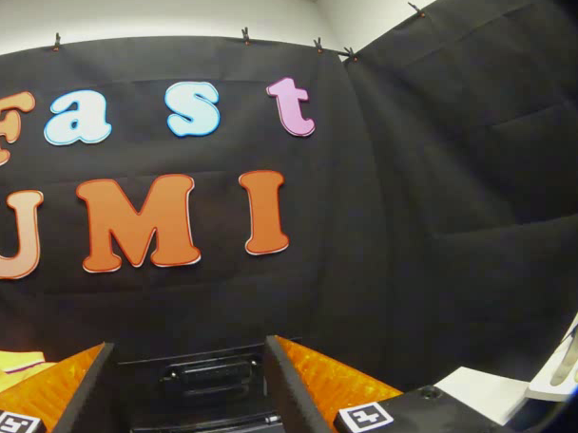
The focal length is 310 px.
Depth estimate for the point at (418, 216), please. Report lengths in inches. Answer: 47.8 in
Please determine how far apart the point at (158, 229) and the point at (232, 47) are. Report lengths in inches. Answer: 35.8 in
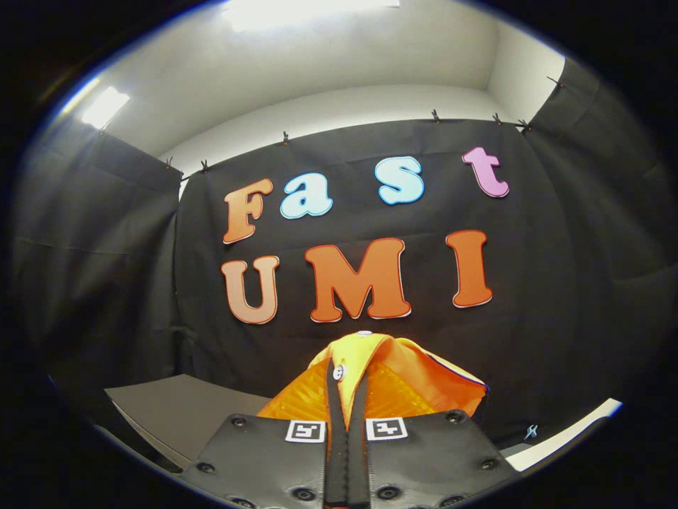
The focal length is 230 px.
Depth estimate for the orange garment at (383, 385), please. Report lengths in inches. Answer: 3.7 in
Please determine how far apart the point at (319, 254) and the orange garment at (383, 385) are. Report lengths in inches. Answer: 30.2 in
